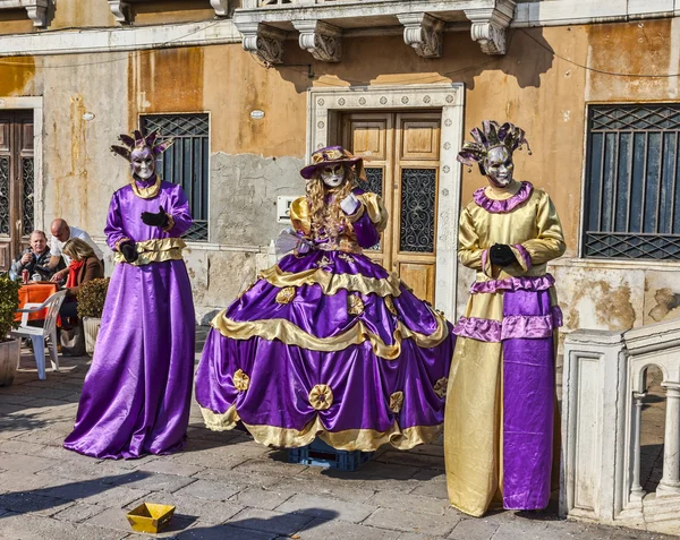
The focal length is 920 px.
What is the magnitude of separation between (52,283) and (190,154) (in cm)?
291

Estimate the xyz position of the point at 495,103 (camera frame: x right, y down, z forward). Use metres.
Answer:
(1.63, -1.74, 9.58)

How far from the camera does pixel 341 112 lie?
34.5ft

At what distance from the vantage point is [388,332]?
5414 mm

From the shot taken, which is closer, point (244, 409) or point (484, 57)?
point (244, 409)

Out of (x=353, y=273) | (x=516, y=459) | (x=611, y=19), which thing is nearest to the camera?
(x=516, y=459)

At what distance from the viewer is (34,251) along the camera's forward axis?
9789mm

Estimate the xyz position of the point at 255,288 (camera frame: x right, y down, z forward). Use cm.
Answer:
(-53, 11, 579)

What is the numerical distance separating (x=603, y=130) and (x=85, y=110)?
654 centimetres

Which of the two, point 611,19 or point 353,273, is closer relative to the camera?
point 353,273

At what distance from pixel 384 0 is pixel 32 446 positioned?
18.8 feet

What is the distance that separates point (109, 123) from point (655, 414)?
7.71 metres

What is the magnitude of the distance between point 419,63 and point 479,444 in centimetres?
596

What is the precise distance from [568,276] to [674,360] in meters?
4.87

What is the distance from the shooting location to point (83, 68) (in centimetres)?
1184

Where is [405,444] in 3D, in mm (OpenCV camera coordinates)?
(380, 1019, 5359)

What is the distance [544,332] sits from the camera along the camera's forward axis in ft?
15.5

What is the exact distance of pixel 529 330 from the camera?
4715mm

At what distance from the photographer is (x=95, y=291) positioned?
908cm

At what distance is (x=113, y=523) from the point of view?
184 inches

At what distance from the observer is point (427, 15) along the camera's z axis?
9305 mm

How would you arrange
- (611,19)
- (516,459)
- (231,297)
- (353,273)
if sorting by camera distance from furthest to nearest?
(231,297) > (611,19) > (353,273) > (516,459)

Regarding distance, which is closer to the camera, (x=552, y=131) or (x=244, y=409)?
(x=244, y=409)
